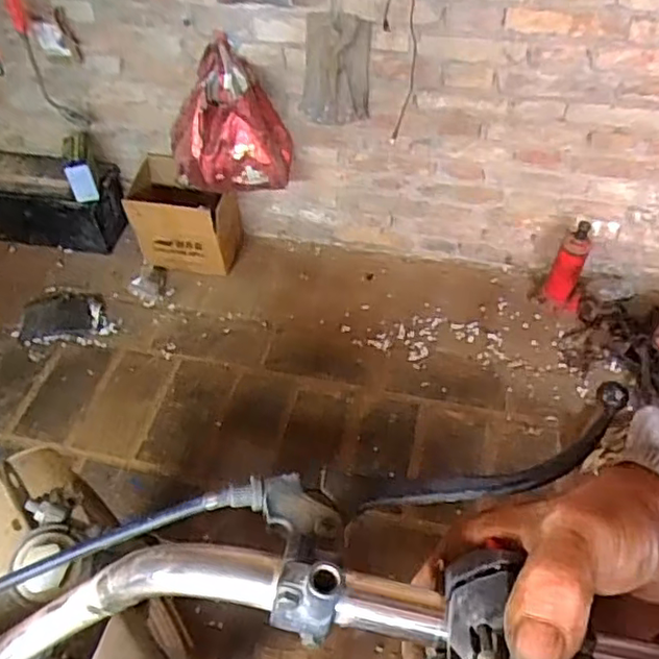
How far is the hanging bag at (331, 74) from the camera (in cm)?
147.5
